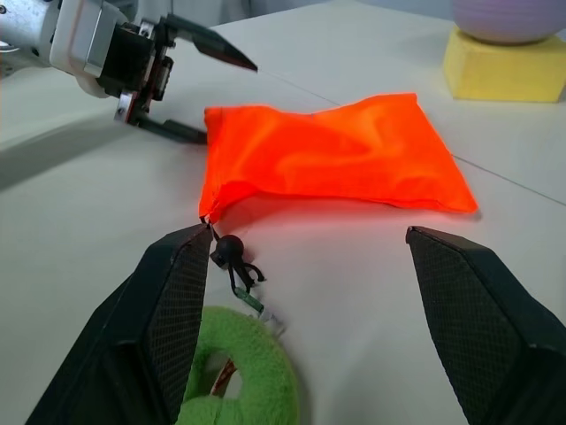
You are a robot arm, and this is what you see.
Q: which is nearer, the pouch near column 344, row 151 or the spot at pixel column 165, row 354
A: The spot at pixel column 165, row 354
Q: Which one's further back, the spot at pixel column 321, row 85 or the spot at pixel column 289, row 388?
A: The spot at pixel column 321, row 85
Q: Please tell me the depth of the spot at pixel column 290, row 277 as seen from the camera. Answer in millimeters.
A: 203 millimeters
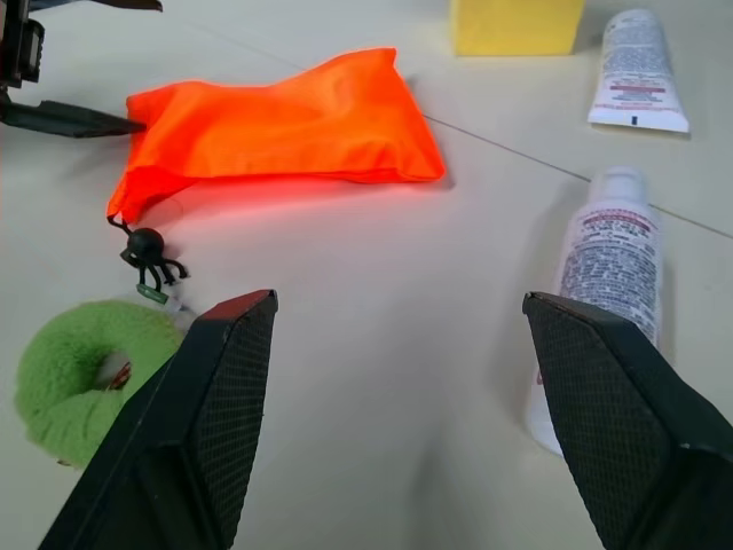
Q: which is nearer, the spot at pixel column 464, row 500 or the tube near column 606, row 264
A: The spot at pixel column 464, row 500
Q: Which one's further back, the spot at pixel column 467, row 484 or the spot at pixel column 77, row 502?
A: The spot at pixel column 467, row 484
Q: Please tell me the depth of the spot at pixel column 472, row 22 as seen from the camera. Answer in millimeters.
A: 375 millimeters
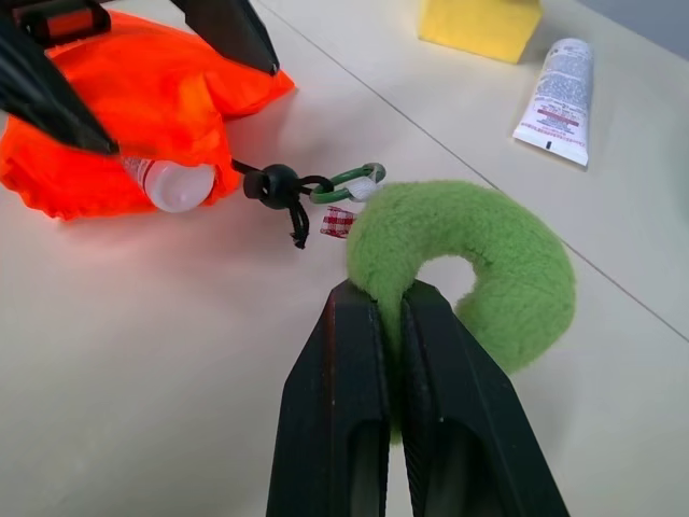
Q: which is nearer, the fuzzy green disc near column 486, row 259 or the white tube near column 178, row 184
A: The fuzzy green disc
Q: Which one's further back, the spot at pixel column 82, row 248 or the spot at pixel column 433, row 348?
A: The spot at pixel column 82, row 248
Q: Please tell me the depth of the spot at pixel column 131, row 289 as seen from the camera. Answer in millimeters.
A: 196 millimeters
